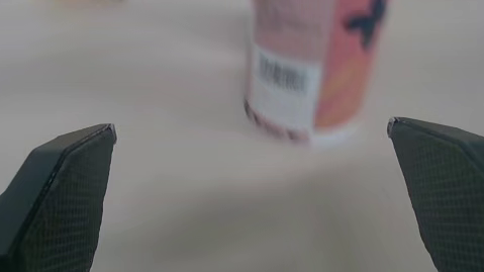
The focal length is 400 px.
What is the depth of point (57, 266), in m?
0.07
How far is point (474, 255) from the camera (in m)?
0.07
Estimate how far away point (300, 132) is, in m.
0.19
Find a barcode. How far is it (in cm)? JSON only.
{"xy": [275, 73], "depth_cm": 18.0}
